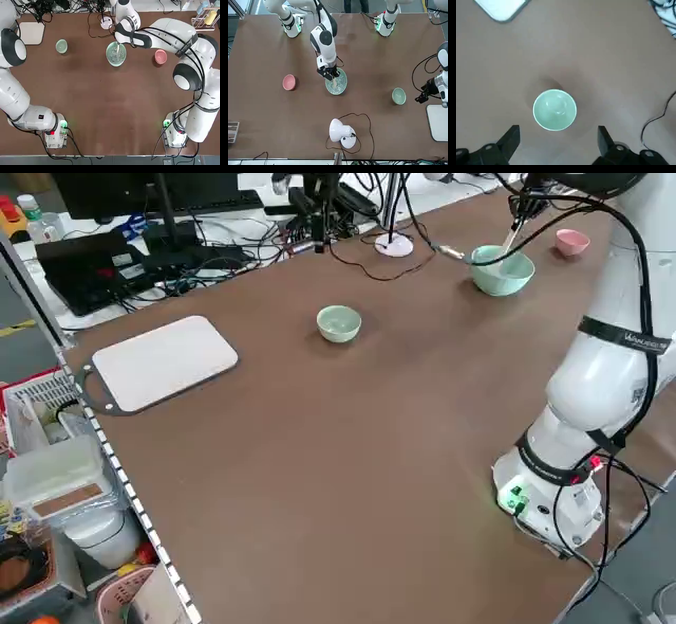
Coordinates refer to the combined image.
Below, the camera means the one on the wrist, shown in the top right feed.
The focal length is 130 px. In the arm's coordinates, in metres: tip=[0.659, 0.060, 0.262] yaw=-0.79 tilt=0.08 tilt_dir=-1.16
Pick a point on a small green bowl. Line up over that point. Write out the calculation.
Small green bowl: at (555, 110)
Where the gripper would land: (559, 90)
Offset right in the image ≈ -0.013 m
Offset up in the image ≈ -0.070 m
Image right, in the arm's axes = (cos(yaw), sin(yaw)) = (cos(-0.79), sin(-0.79)) = (0.704, -0.710)
Image up, in the arm's axes = (-sin(yaw), cos(yaw)) = (0.710, 0.704)
Move = offset right × image right + offset up × image up = -0.013 × (0.704, -0.710) + (-0.070) × (0.710, 0.704) = (-0.059, -0.040) m
Goal = tip + move = (0.659, 0.060) + (-0.059, -0.040) = (0.600, 0.020) m
Length of the move = √((-0.059)² + (-0.040)²) = 0.071 m
Already lined up (within 0.02 m)? 0.071 ≥ 0.02, so no
